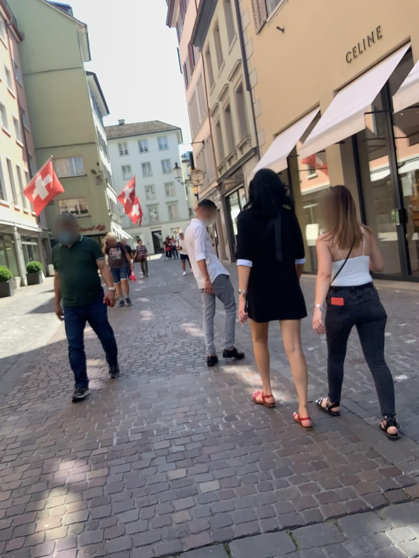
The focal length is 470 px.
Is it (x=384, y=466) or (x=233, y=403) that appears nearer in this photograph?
(x=384, y=466)

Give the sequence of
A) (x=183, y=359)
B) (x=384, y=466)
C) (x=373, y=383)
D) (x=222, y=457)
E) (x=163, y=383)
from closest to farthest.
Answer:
(x=384, y=466) < (x=222, y=457) < (x=373, y=383) < (x=163, y=383) < (x=183, y=359)

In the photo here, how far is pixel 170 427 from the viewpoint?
10.8 feet

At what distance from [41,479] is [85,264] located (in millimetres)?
2086

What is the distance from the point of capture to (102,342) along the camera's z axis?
15.2ft

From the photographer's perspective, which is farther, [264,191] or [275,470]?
[264,191]

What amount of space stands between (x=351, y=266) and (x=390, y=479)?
4.05ft

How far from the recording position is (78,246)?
441cm

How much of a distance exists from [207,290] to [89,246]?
1263 mm

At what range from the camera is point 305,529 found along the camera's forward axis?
203 centimetres

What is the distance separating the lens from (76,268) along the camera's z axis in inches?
173

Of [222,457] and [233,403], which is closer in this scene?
[222,457]

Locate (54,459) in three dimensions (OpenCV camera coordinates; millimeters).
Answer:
(-999, 1172, 3004)

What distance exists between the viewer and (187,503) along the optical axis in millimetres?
2301

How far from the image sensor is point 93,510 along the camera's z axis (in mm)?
2350

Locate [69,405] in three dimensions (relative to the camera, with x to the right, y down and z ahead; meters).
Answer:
(-1.20, 1.10, 4.01)

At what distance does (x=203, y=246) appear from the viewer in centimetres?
491

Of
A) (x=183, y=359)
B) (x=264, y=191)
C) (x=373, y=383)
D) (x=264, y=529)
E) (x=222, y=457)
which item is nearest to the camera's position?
(x=264, y=529)

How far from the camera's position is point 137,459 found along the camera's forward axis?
284 centimetres

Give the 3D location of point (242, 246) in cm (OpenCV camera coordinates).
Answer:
(21, -20, 304)

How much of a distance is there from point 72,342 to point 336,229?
2.67 metres

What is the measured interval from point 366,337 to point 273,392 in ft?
3.69

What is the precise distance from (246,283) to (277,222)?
0.45 metres
